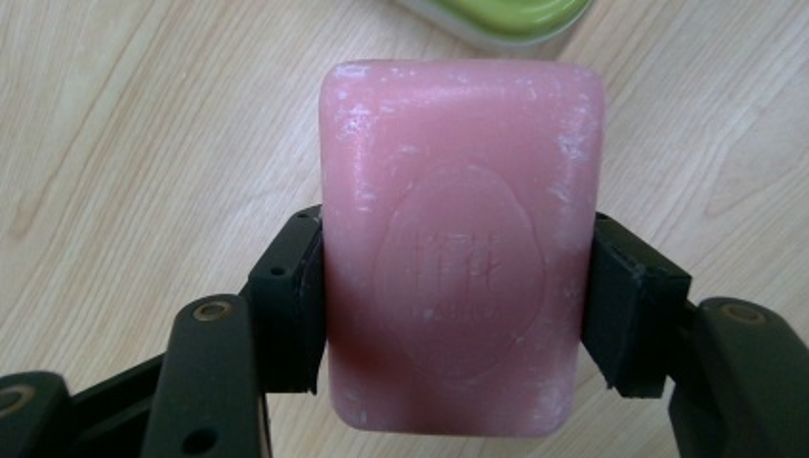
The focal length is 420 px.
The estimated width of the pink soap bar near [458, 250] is 49 millimeters.
